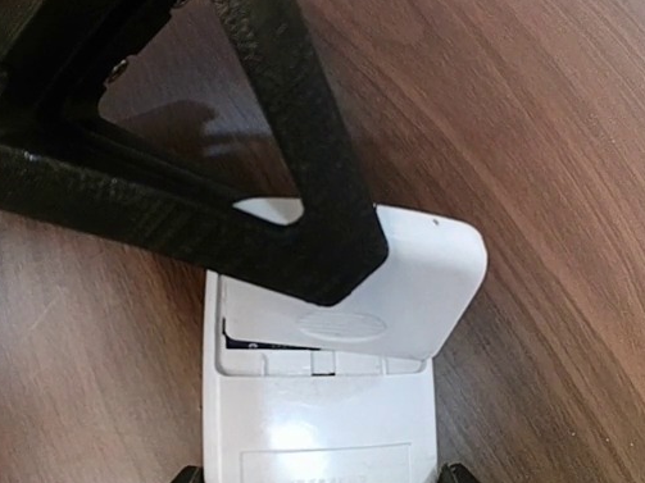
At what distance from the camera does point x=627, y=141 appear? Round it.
16 cm
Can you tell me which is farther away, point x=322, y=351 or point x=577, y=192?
point x=577, y=192
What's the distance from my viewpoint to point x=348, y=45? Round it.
15 cm
